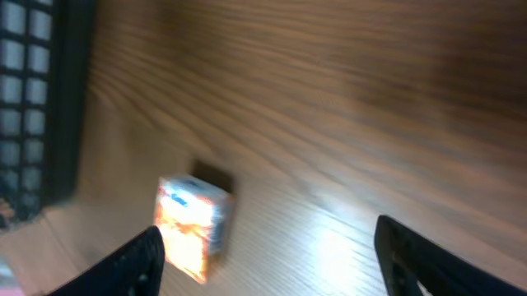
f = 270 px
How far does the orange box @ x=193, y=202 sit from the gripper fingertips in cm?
Approximately 11.8 centimetres.
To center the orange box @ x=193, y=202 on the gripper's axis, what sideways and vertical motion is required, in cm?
Left: 5.2 centimetres, then down: 5.1 centimetres.
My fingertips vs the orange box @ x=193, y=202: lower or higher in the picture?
Lower.
